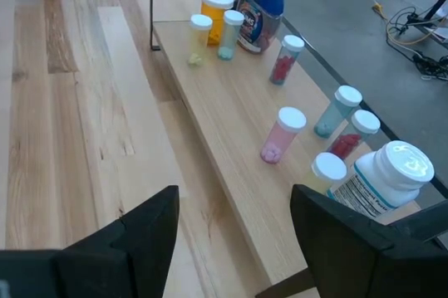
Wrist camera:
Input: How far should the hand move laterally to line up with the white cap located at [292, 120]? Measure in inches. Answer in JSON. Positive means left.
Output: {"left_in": -2.5}
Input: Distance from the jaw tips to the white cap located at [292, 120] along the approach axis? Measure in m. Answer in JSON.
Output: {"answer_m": 0.144}
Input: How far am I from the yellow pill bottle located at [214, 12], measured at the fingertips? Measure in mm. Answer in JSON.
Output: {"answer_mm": 323}
